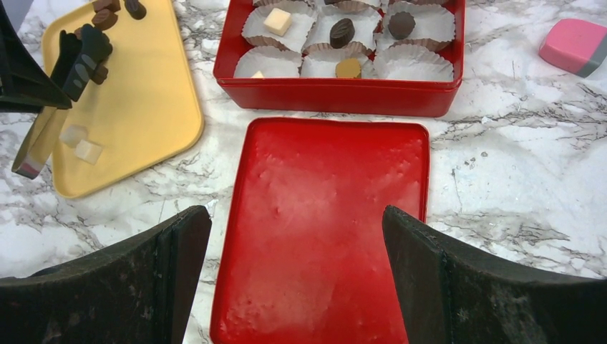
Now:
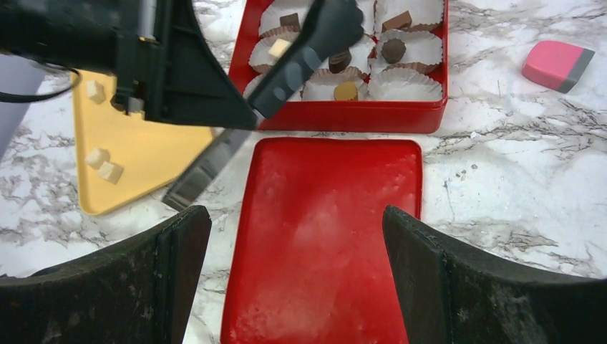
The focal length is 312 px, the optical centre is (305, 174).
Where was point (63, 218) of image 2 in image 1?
[36, 201]
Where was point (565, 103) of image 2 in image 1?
[583, 88]
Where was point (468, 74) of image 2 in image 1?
[481, 54]
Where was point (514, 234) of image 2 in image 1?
[524, 227]
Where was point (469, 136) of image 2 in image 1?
[479, 121]
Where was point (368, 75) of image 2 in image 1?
[373, 52]
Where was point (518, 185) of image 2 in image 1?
[530, 175]
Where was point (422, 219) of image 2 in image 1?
[428, 210]
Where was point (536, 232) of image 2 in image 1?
[547, 225]
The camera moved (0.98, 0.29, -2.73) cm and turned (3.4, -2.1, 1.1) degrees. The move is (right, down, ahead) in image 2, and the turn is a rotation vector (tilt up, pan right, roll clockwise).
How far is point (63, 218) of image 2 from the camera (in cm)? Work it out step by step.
Same point in image 1: (36, 201)
Lens distortion: small
Corrected for the turn = (36, 201) rotated by (-3.4, 2.1, -1.1) degrees = (54, 224)
Disparity in x = 54 - 63 = -9 px, too small to triangulate
Estimated depth: about 45.6 cm
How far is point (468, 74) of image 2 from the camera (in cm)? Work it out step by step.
Same point in image 1: (481, 54)
Lens distortion: small
Corrected for the turn = (481, 54) rotated by (-3.4, 2.1, -1.1) degrees = (490, 69)
Disparity in x = 490 - 468 = 22 px
Pixels from centre = 490 - 305 = 185 px
Depth = (focal length * move right - pixels from centre * move ahead) / disparity = (312 * 0.98 - 185 * (-2.73)) / 22 = (305.76 - (-505.05)) / 22 = 810.81 / 22 = 36.9 cm
